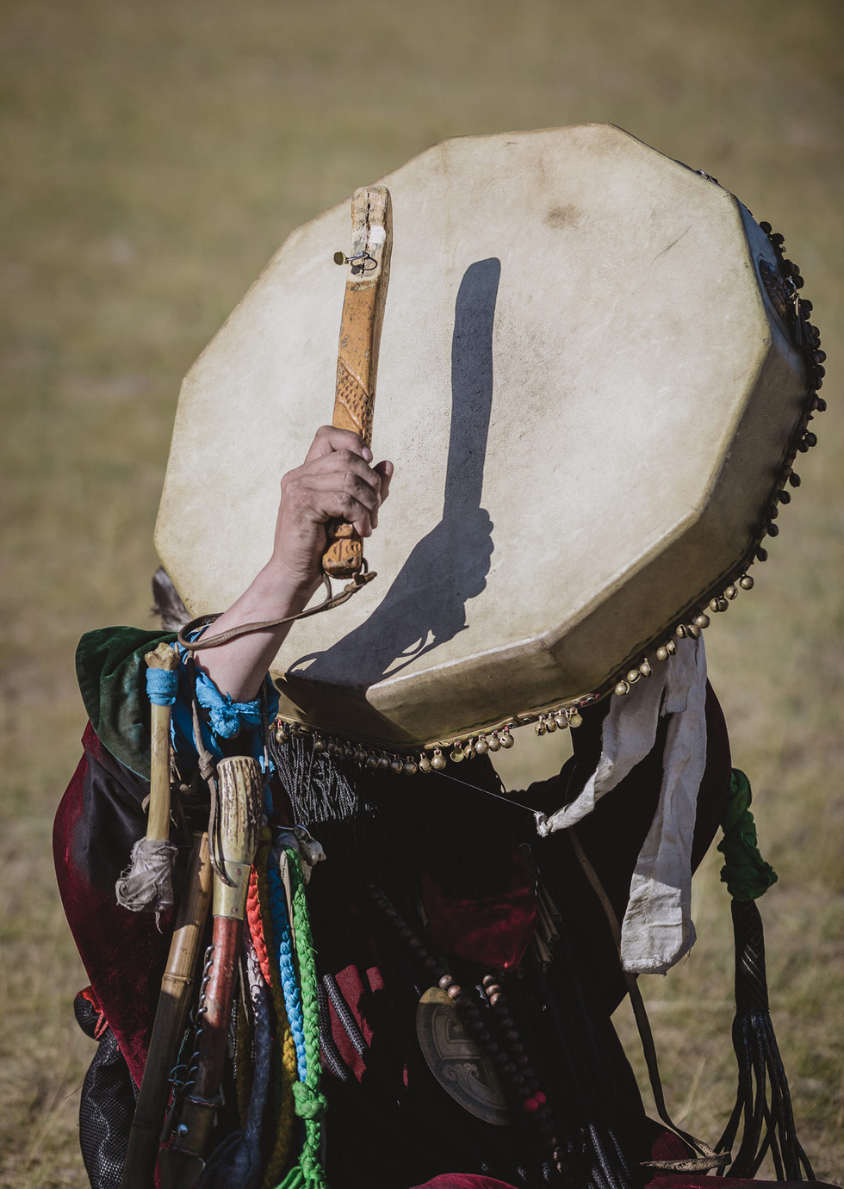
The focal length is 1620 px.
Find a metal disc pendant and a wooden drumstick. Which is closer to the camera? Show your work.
Metal disc pendant: pixel (459, 1060), depth ≈ 142.5 cm
Wooden drumstick: pixel (362, 346), depth ≈ 126.7 cm
Depths: 126.7 < 142.5
Closer: wooden drumstick
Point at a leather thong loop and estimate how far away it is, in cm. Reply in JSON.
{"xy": [270, 623], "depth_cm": 122.3}
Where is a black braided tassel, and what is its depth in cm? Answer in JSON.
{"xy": [760, 1066], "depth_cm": 156.9}
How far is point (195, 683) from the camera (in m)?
1.261
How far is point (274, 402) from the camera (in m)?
1.461
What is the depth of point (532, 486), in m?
1.299
